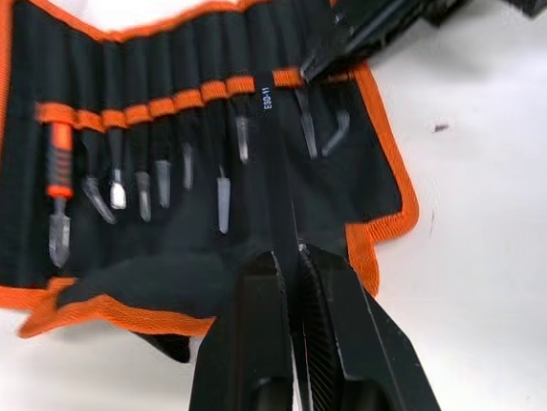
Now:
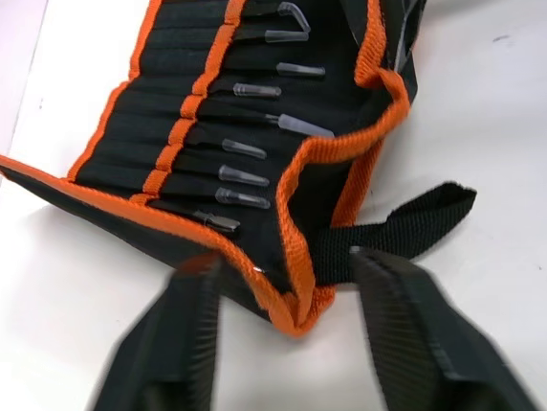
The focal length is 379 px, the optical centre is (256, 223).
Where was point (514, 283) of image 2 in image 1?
[515, 333]
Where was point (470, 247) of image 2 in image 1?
[492, 296]
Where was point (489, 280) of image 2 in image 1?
[497, 325]
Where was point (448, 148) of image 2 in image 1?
[503, 209]
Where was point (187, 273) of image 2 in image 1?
on the gripper
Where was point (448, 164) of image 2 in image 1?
[497, 222]
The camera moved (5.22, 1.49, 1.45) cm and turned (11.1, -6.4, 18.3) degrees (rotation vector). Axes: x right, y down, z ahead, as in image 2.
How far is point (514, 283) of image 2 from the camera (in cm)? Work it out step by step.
In image 1: (515, 333)
Lens distortion: small
With the camera's turn undone = (515, 333) rotated by (-11.1, 6.4, -18.3) degrees = (639, 320)
Disparity in x = 639 − 514 = 125 px
Pixels from centre = 639 − 256 = 383 px
Depth = (focal length × move right − pixels from centre × move ahead) ÷ disparity = (379 × 5.22 − 383 × 1.45) ÷ 125 = (1978.38 − 555.35) ÷ 125 = 1423.03 ÷ 125 = 11.4 cm
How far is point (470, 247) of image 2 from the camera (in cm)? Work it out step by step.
In image 1: (492, 296)
Lens distortion: small
With the camera's turn undone = (492, 296) rotated by (-11.1, 6.4, -18.3) degrees = (591, 287)
Disparity in x = 591 − 470 = 121 px
Pixels from centre = 591 − 256 = 335 px
Depth = (focal length × move right − pixels from centre × move ahead) ÷ disparity = (379 × 5.22 − 335 × 1.45) ÷ 121 = (1978.38 − 485.75) ÷ 121 = 1492.63 ÷ 121 = 12.3 cm
